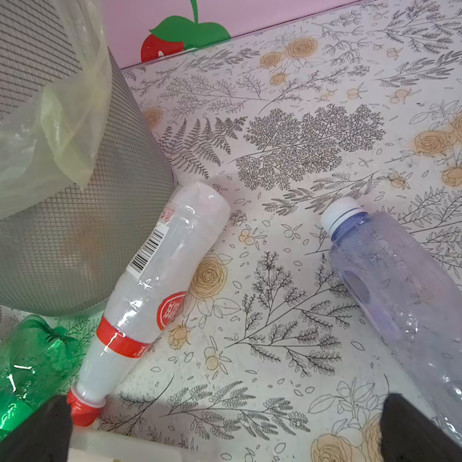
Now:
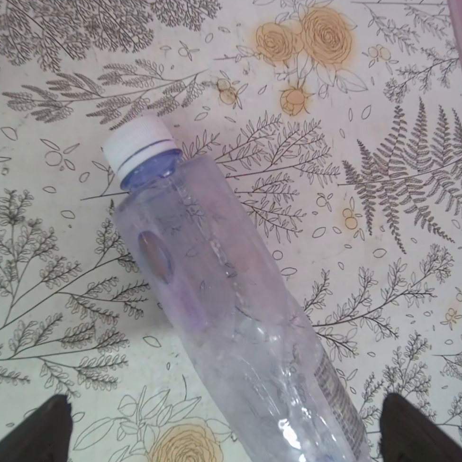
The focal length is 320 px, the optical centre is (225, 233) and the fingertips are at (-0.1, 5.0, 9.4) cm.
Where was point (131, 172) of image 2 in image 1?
[337, 228]
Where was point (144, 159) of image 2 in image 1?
[345, 219]
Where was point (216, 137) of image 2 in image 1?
[392, 209]
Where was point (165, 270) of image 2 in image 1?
[363, 295]
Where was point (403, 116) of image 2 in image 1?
out of view
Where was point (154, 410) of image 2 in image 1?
[363, 396]
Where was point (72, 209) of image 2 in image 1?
[300, 260]
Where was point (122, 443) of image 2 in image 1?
[341, 416]
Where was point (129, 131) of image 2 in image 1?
[335, 206]
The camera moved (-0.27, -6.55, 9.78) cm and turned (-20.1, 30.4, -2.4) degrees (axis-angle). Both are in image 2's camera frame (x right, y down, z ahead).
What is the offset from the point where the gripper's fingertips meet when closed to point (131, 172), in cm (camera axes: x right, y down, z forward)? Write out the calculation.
Match in image 1: (337, 228)
Lens distortion: small
Without the rotation = (337, 228) rotated by (20.1, -30.4, 2.4) degrees = (165, 111)
Parallax in y = 111 - 172 = -61 px
Pixels from centre = 111 - 233 = -122 px
Depth = (focal length * move down - pixels from centre * move ahead) / parallax = (320 * (-6.55) - (-122) * 9.78) / (-61) = (-2096 - (-1193.16)) / (-61) = -902.84 / (-61) = 14.8 cm
Right of the camera: about -4.4 cm
Down from the camera: about -2.6 cm
Offset = (right, down, depth) - fingertips = (-4.4, -2.6, 14.8) - (-0.1, 5.0, 9.4) = (-4.3, -7.6, 5.4) cm
If I closed now, would that point be between the fingertips? no
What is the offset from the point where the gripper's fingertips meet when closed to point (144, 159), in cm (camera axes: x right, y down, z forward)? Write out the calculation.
Match in image 1: (345, 219)
Lens distortion: small
Without the rotation = (345, 219) rotated by (20.1, -30.4, 2.4) degrees = (173, 103)
Parallax in y = 103 - 159 = -56 px
Pixels from centre = 103 - 233 = -130 px
Depth = (focal length * move down - pixels from centre * move ahead) / parallax = (320 * (-6.55) - (-130) * 9.78) / (-56) = (-2096 - (-1271.4)) / (-56) = -824.6 / (-56) = 14.7 cm
Right of the camera: about -3.8 cm
Down from the camera: about -3.2 cm
Offset = (right, down, depth) - fingertips = (-3.8, -3.2, 14.7) - (-0.1, 5.0, 9.4) = (-3.7, -8.2, 5.3) cm
If I closed now, would that point be between the fingertips? no
